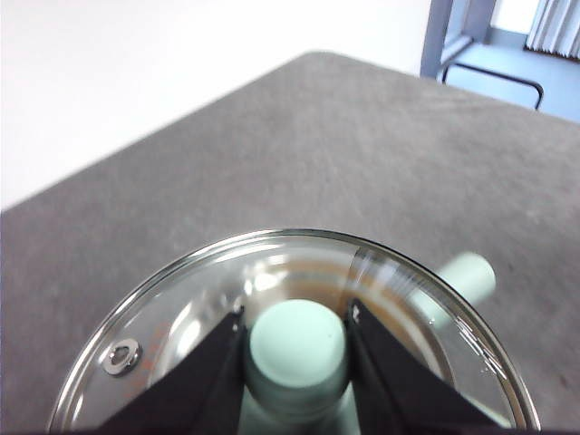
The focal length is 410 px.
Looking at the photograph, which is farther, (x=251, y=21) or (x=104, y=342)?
(x=251, y=21)

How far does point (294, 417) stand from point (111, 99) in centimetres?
57.4

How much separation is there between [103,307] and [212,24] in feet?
1.55

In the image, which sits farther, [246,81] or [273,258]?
[246,81]

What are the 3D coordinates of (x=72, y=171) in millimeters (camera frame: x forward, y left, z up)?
(575, 311, 64)

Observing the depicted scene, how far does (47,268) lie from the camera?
0.45m

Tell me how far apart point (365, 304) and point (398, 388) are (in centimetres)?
10.0

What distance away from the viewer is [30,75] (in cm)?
47.4

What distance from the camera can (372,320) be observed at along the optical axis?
0.345 feet

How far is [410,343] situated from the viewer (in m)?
0.17

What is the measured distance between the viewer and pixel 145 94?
61.6cm

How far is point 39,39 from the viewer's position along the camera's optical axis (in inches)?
18.31

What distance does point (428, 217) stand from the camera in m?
0.51

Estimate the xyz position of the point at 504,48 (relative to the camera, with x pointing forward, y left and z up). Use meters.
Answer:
(3.199, -1.604, 1.313)

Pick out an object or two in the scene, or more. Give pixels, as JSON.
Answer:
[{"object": "glass lid", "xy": [172, 318]}]

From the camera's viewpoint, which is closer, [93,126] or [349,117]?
[93,126]

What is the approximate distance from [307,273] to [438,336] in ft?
0.20

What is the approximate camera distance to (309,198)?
1.760 feet
